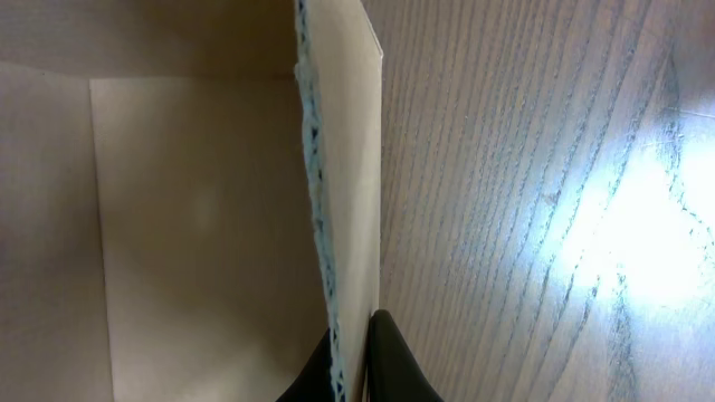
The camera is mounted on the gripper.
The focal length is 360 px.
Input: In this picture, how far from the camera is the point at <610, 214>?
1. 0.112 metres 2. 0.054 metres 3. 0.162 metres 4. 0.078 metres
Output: 3. 0.162 metres
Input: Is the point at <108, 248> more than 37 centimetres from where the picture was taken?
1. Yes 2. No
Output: 2. No
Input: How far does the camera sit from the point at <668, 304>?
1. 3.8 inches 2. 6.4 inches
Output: 2. 6.4 inches
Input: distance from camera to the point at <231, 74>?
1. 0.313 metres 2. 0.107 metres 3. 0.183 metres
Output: 3. 0.183 metres
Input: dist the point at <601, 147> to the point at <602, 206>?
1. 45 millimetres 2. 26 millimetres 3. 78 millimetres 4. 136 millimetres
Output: 2. 26 millimetres
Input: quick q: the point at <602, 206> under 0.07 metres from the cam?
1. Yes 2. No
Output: 2. No
